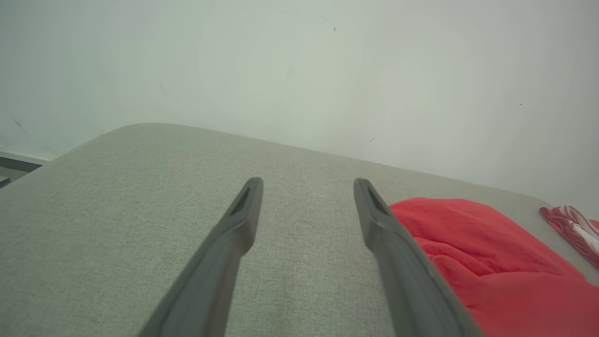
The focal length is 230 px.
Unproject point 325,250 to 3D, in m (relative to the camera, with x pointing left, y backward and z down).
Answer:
(-0.027, -0.247, 0.079)

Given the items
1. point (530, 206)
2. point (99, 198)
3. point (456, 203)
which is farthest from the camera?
point (530, 206)

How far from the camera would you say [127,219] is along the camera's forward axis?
0.759 ft

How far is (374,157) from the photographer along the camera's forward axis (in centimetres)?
69.8

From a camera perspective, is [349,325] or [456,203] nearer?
[349,325]

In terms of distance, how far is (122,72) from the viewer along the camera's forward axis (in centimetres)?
56.2

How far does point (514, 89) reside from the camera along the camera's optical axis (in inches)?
23.60

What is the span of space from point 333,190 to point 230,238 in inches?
11.10

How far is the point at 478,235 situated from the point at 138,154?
46.8 cm

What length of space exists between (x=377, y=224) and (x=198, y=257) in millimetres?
59

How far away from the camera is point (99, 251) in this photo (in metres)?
0.198

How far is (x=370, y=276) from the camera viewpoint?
0.762ft

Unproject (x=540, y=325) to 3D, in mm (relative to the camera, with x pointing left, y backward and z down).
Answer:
(-220, -190, 134)

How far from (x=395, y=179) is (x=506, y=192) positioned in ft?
1.118

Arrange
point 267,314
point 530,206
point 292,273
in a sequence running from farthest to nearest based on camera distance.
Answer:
point 530,206 > point 292,273 > point 267,314

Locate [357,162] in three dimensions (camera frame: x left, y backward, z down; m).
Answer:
(-0.119, -0.475, -0.035)

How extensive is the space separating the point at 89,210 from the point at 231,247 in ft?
0.848

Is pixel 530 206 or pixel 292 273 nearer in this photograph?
pixel 292 273

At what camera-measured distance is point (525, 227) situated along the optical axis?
1.257 feet

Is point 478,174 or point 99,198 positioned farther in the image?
point 478,174

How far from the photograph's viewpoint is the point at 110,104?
59.9 centimetres

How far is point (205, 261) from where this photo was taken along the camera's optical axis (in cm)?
6.6

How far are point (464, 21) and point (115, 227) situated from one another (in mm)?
790
